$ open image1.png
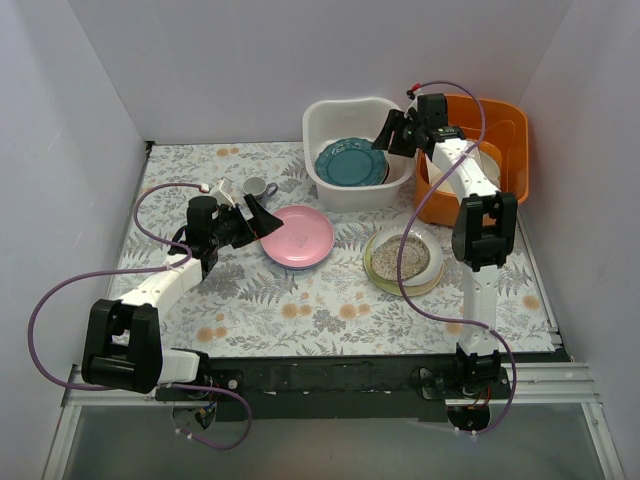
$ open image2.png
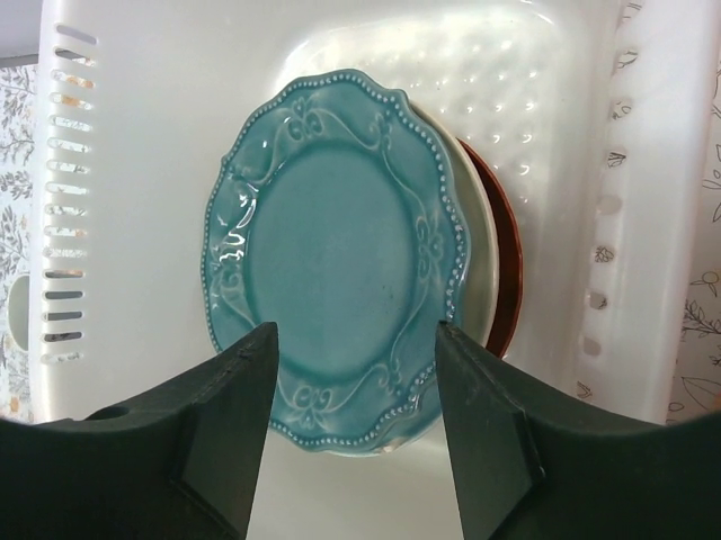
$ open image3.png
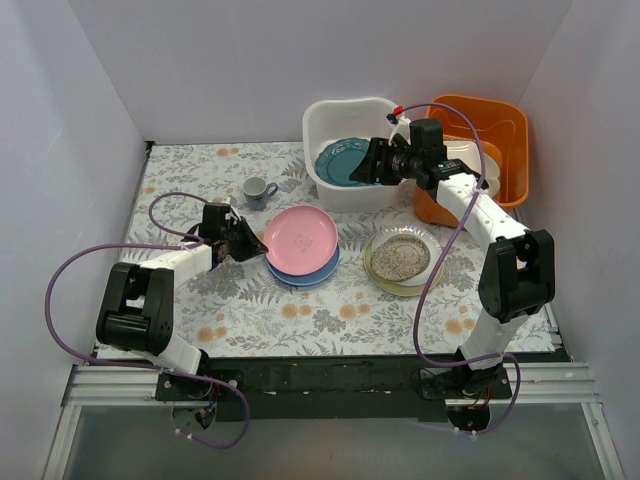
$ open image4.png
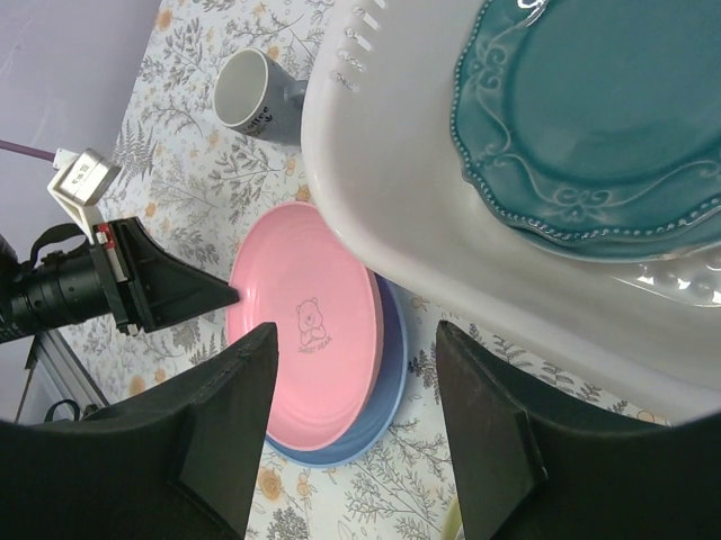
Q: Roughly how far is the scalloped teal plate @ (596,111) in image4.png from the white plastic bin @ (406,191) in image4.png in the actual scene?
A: Around 116 mm, point to point.
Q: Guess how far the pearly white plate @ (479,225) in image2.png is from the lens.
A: About 182 mm from the camera.
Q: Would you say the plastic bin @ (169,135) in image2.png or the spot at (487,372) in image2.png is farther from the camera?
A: It would be the plastic bin @ (169,135) in image2.png.
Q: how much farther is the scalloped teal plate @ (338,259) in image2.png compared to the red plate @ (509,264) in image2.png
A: I'd say 45 mm.
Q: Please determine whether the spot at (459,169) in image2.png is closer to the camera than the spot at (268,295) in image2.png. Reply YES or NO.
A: YES
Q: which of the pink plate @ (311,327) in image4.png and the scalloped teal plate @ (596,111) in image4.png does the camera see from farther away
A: The pink plate, it's more distant.
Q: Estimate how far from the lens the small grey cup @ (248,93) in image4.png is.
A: I'd say 382 mm.
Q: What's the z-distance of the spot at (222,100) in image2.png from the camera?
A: Roughly 308 mm.
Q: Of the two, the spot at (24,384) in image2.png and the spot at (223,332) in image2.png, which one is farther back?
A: That's the spot at (24,384) in image2.png.
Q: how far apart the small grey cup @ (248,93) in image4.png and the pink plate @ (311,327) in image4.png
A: Somewhere around 210 mm.
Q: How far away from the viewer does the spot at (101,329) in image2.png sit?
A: 261 mm or so.
